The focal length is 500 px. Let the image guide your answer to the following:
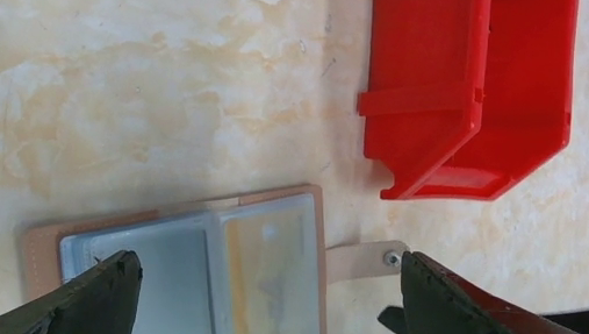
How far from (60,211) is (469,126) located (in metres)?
0.195

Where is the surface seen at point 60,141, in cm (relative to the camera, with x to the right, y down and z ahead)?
(-9.4, -1.0, 19.8)

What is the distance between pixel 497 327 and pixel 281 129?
196mm

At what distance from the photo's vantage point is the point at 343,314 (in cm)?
31.1

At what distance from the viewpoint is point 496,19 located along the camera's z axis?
0.358m

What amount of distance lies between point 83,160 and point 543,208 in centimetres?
44.3

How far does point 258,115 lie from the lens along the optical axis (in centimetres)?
26.4

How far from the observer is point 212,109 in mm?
245

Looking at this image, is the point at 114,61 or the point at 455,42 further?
the point at 455,42

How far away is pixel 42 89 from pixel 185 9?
0.249ft

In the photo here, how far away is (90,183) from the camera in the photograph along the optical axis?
206 millimetres

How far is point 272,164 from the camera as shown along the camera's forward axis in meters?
0.271

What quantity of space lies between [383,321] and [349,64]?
151 millimetres

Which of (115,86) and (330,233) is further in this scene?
(330,233)

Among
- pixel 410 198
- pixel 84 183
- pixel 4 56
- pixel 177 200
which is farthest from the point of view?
pixel 410 198

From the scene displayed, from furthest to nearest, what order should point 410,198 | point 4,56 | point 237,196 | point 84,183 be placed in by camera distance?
1. point 410,198
2. point 237,196
3. point 84,183
4. point 4,56

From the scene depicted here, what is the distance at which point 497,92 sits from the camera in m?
0.347

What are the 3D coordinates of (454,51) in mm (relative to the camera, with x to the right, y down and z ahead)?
(83, -59, 268)

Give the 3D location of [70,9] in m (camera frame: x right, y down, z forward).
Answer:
(-0.090, -0.063, 0.200)

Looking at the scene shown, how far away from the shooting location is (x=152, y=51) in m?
0.224

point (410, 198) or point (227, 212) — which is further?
point (410, 198)

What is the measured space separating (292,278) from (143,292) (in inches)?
3.49

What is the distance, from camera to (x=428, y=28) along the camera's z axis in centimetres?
28.5
